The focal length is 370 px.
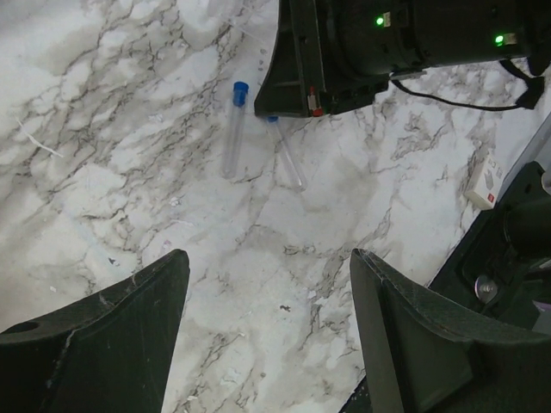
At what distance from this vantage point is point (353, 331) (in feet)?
1.045

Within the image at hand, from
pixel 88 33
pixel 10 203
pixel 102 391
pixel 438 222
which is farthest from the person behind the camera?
pixel 438 222

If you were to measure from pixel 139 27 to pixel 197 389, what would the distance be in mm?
287

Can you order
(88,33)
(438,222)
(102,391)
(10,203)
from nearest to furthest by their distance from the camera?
(102,391) < (10,203) < (88,33) < (438,222)

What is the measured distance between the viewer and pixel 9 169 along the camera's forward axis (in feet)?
0.837

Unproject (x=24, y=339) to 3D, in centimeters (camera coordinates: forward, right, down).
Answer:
(6.3, -4.2, 2.2)

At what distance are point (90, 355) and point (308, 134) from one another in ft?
0.967

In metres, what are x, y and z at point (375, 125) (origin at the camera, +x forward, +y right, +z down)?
(0.375, 0.102, -0.082)

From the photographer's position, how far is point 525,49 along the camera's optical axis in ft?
0.542

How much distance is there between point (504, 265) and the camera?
1.262ft

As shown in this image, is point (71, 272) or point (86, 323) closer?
point (86, 323)

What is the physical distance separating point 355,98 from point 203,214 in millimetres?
144

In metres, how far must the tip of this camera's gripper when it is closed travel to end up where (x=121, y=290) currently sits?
0.062

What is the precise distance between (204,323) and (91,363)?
212mm

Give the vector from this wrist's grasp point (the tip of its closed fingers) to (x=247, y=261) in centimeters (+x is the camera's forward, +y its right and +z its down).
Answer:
(15.0, -2.0, 2.3)

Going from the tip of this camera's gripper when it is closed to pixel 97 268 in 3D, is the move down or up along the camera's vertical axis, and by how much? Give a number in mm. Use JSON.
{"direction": "down", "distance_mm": 23}

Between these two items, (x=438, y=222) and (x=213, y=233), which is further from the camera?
(x=438, y=222)

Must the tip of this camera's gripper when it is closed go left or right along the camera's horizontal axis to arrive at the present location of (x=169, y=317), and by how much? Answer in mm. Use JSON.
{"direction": "left", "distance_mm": 33}

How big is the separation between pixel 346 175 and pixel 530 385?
0.310 meters

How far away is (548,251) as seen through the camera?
36.2cm

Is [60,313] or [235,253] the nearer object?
[60,313]

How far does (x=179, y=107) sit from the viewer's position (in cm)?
30.6

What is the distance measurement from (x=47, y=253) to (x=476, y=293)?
37.7 centimetres

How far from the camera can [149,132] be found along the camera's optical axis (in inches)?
11.54

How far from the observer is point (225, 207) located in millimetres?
302

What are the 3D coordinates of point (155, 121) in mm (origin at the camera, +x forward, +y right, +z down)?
(297, -94, -67)

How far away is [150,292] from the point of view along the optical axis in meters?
0.105
